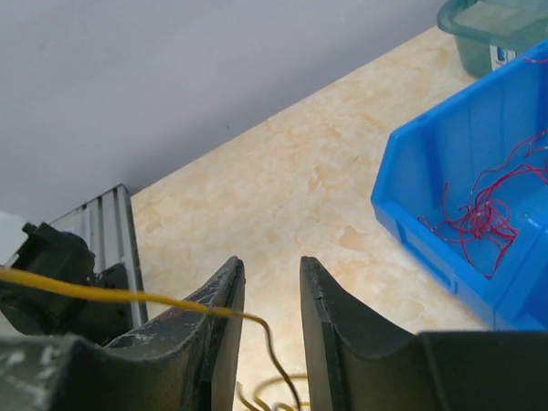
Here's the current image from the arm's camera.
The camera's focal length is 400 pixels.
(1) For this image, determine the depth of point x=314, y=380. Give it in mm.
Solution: 101
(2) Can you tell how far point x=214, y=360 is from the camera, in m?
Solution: 0.08
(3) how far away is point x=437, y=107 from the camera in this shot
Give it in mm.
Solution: 346
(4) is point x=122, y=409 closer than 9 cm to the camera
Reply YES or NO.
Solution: YES
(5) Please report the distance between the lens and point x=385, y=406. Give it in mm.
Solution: 48
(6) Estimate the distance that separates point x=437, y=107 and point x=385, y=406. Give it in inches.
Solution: 14
